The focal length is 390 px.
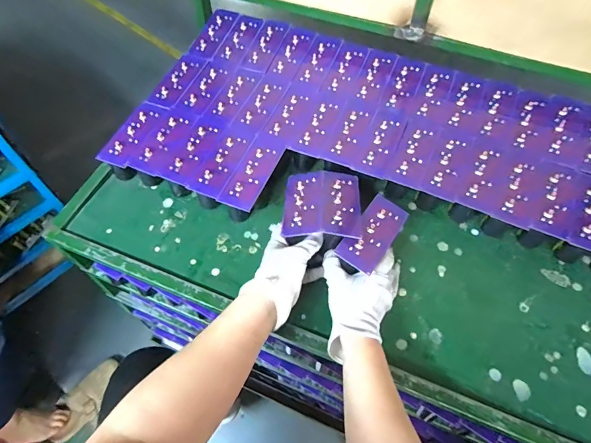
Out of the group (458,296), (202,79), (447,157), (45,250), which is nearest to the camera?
(458,296)

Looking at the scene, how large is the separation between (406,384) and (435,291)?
0.144 m

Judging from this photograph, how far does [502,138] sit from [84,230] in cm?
68.4

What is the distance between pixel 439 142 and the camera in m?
0.625

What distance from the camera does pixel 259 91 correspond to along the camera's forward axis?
2.258ft

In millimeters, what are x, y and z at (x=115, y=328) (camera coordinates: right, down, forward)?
(-567, 338, 1216)

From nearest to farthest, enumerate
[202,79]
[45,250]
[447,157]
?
[447,157] → [202,79] → [45,250]

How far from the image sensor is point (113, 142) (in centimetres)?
61.8

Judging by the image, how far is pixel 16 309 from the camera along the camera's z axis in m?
1.141

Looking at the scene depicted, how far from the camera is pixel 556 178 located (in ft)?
1.960

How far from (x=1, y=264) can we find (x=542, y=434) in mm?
1260

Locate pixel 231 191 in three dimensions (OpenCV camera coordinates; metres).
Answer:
(-0.095, -0.045, 0.574)

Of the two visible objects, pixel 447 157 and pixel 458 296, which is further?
pixel 447 157

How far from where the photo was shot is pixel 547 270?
0.577 meters

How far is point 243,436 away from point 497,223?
86.8 cm

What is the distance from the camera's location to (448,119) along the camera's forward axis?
2.138 feet

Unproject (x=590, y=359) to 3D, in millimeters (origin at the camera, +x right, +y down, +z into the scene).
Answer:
(383, 179, 503)

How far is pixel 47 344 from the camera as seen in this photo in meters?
1.141

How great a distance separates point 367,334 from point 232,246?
24.0 centimetres

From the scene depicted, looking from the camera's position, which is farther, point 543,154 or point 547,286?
point 543,154

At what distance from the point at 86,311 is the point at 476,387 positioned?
44.86 inches

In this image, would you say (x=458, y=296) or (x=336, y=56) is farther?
(x=336, y=56)

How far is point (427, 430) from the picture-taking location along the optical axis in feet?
2.072
